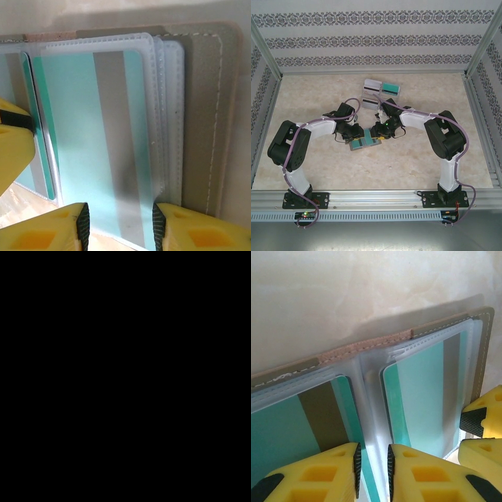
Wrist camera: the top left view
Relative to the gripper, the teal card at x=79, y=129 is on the left.
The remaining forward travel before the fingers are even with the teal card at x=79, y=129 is 2.4 cm.
